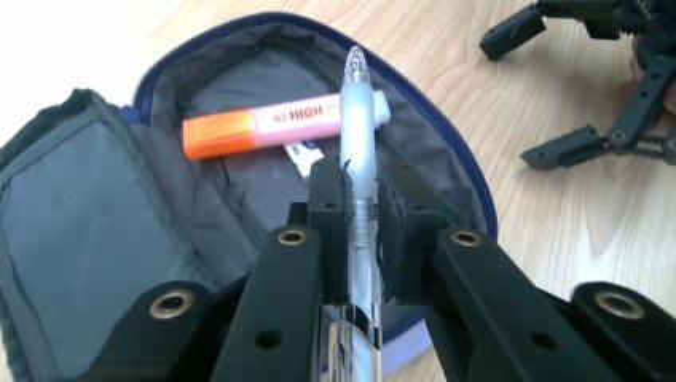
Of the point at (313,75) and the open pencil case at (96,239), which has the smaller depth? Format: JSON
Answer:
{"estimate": "open pencil case at (96,239)"}
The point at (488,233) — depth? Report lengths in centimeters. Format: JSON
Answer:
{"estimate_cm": 16.8}
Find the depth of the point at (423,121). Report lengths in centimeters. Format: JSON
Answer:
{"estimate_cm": 21.2}
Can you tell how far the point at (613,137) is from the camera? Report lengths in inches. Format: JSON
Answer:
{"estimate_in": 7.1}
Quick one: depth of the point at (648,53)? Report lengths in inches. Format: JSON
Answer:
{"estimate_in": 7.1}
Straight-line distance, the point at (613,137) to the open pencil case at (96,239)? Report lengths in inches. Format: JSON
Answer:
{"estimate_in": 10.6}
